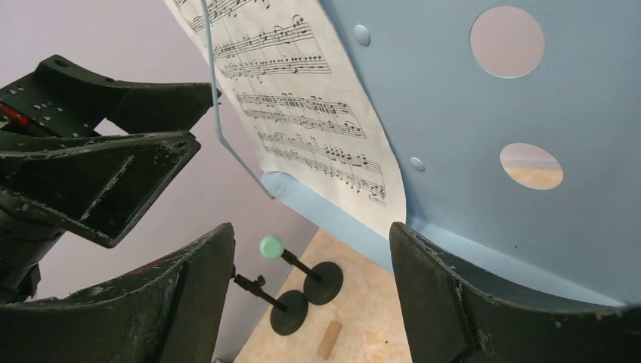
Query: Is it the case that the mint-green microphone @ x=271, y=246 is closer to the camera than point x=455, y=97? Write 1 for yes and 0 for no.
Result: 0
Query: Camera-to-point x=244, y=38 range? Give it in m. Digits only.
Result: 0.200
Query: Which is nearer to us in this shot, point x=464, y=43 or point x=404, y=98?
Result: point x=464, y=43
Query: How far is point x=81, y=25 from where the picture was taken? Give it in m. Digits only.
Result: 0.617
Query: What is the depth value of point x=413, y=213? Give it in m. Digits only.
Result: 0.184
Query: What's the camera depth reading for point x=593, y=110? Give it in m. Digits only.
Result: 0.082
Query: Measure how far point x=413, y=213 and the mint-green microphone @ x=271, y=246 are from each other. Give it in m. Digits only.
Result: 0.436
